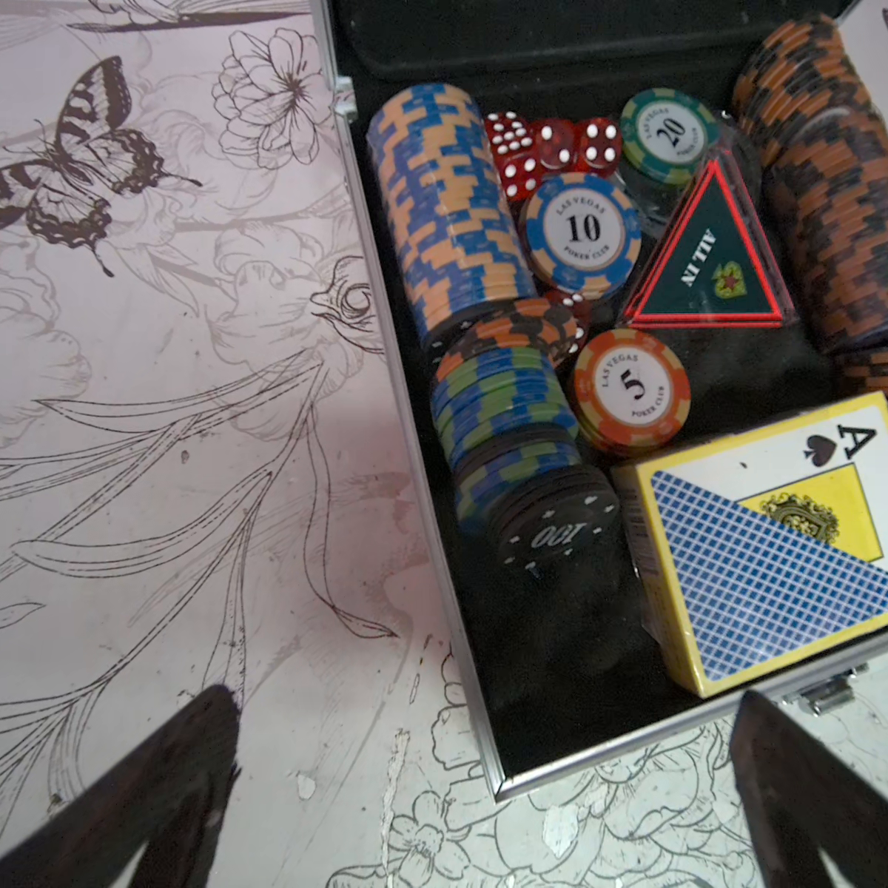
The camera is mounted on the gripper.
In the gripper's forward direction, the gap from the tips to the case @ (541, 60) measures 0.145m.
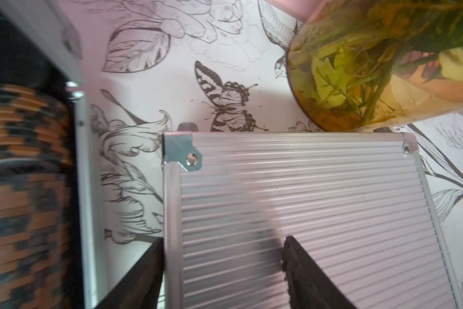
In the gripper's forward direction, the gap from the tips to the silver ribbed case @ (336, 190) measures 0.031m.
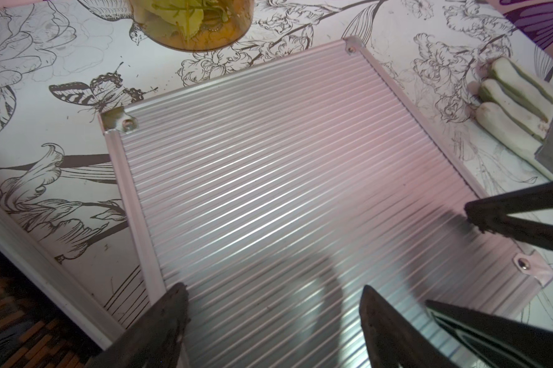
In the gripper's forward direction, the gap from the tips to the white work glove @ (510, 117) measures 0.189m.
